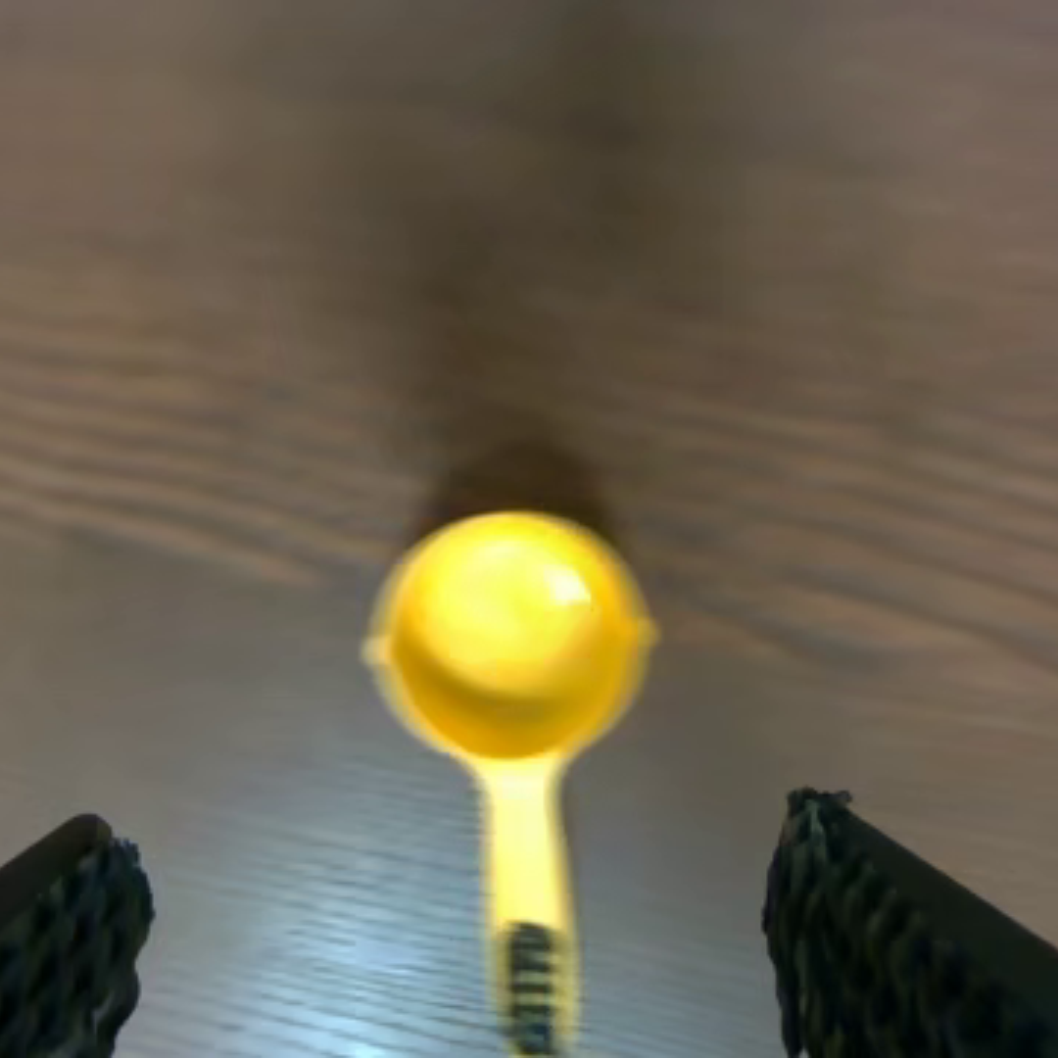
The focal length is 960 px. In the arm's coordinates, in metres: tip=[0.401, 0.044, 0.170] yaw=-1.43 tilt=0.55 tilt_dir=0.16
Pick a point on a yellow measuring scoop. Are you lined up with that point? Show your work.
Yellow measuring scoop: pixel (512, 630)
Going straight down, the gripper lands at: (462, 713)
Error right in the picture: about 0.013 m
Error up in the picture: about 0.021 m
Picture right, in the arm's axes = (cos(yaw), sin(yaw)) = (cos(-1.43), sin(-1.43)) = (0.140, -0.990)
Picture up, in the arm's axes = (-sin(yaw), cos(yaw)) = (0.990, 0.140)
Move = error right * picture right + error up * picture up = 0.013 * (0.140, -0.990) + 0.021 * (0.990, 0.140) = (0.023, -0.010) m
Target = tip + move = (0.401, 0.044) + (0.023, -0.010) = (0.424, 0.034) m
Distance to move = sqrt(0.023^2 + (-0.010)^2) = 0.025 m
Lined up (within 0.02 m)? 0.025 >= 0.02, so no
